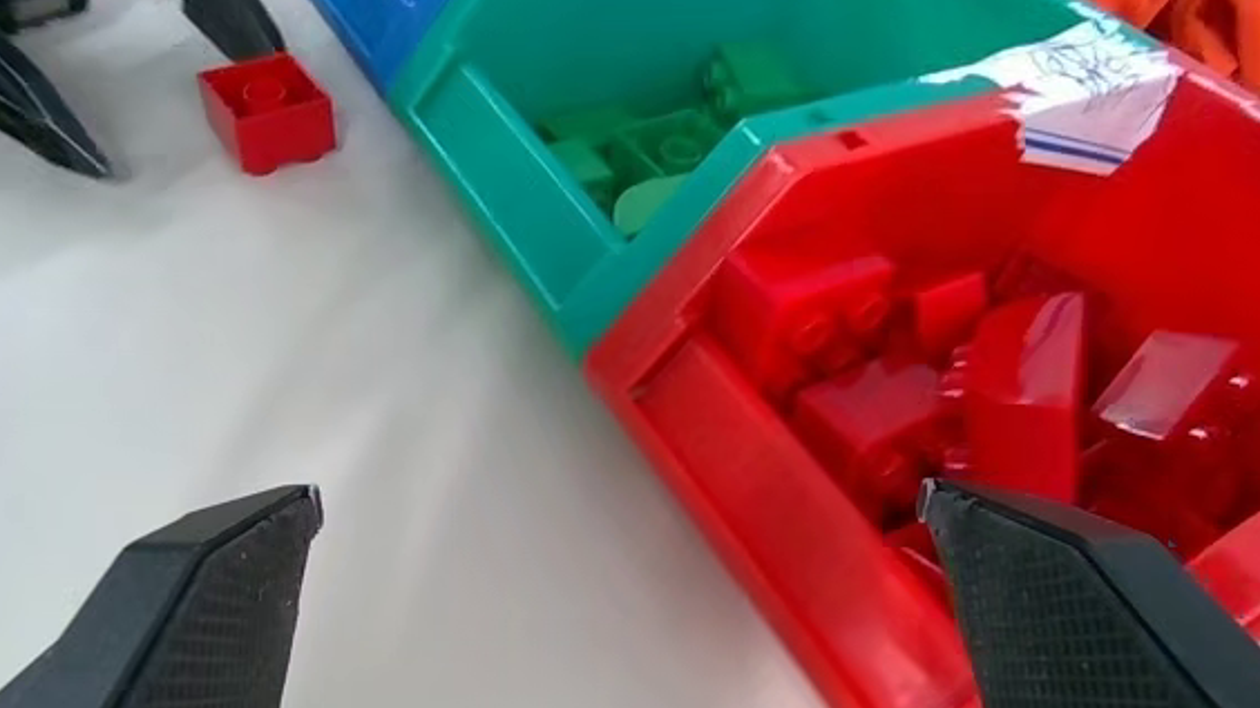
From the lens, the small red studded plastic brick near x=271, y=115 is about 27.6 cm away.
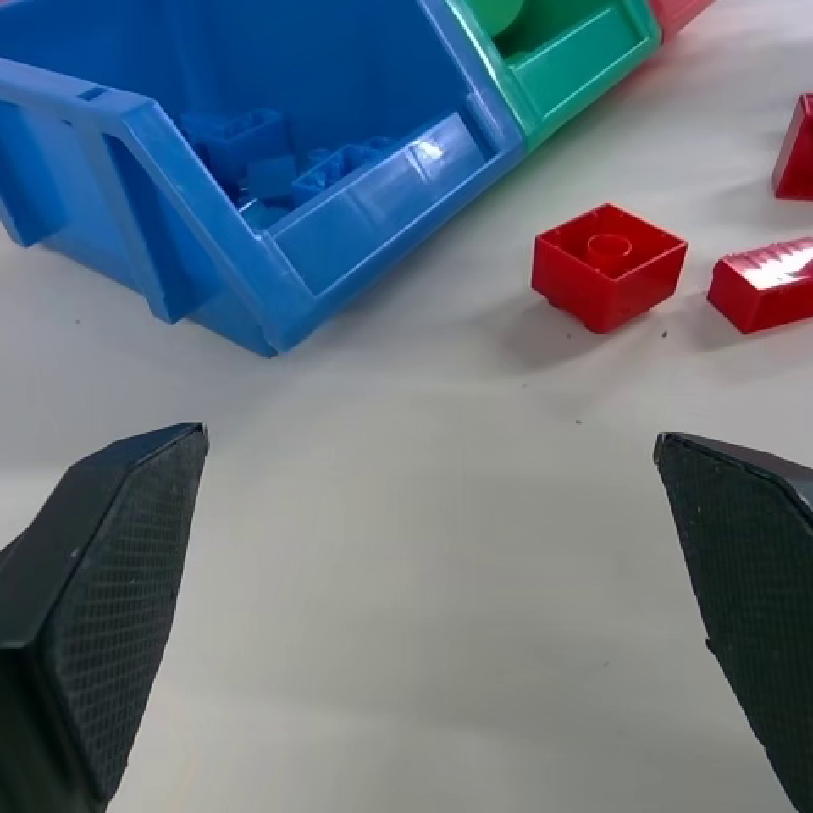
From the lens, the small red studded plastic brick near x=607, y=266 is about 19.9 cm away.
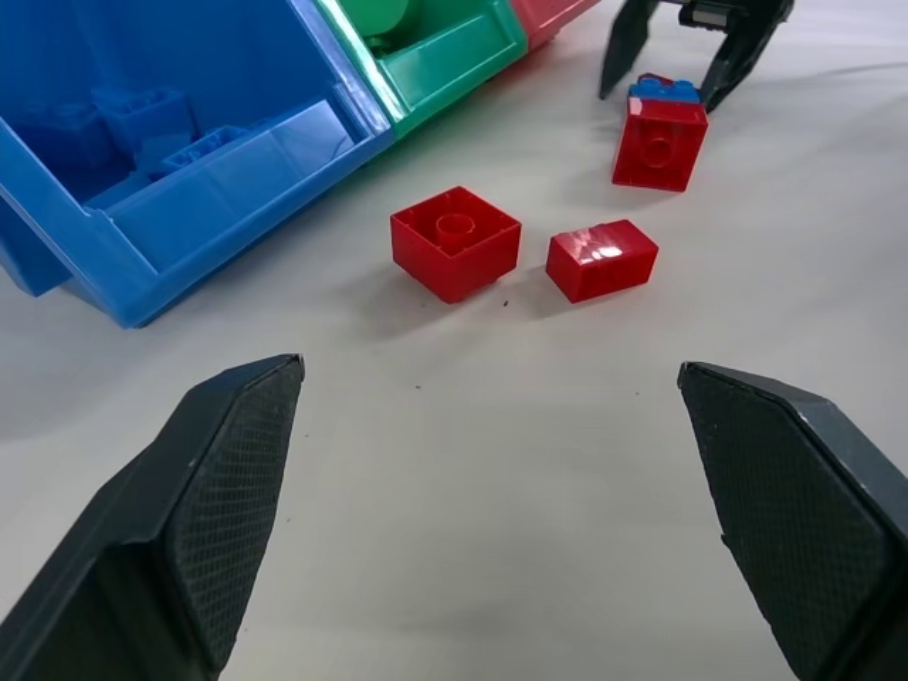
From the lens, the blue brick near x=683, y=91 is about 24.8 cm away.
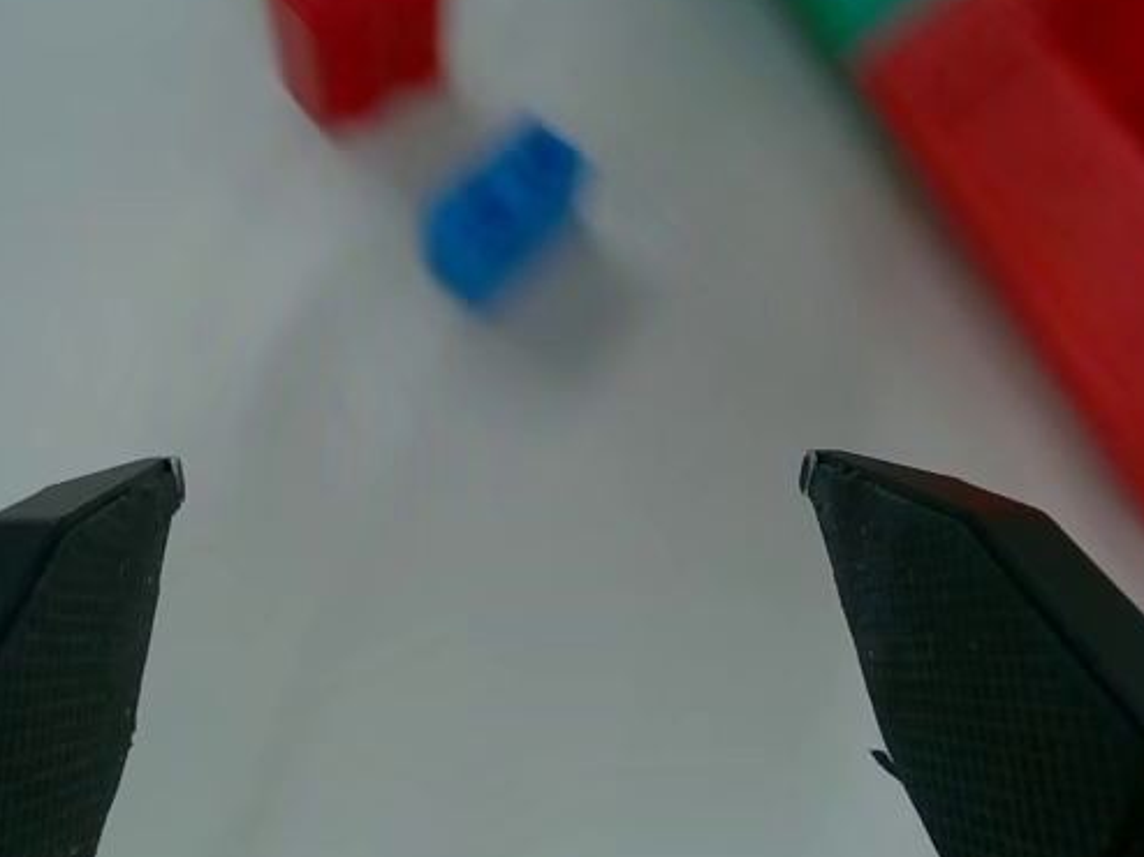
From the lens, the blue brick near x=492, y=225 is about 18.5 cm away.
